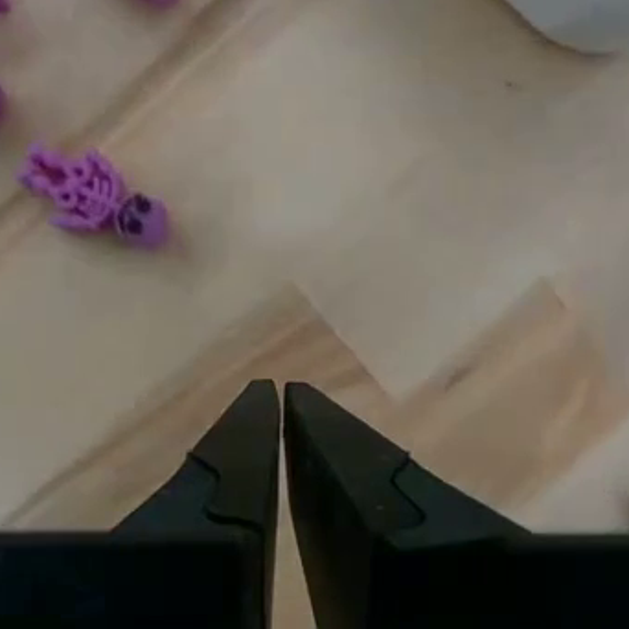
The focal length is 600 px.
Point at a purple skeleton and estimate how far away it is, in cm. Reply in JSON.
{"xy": [81, 184], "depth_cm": 13.6}
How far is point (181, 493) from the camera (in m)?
0.065
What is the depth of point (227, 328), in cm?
14.4
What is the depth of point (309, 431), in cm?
8.4
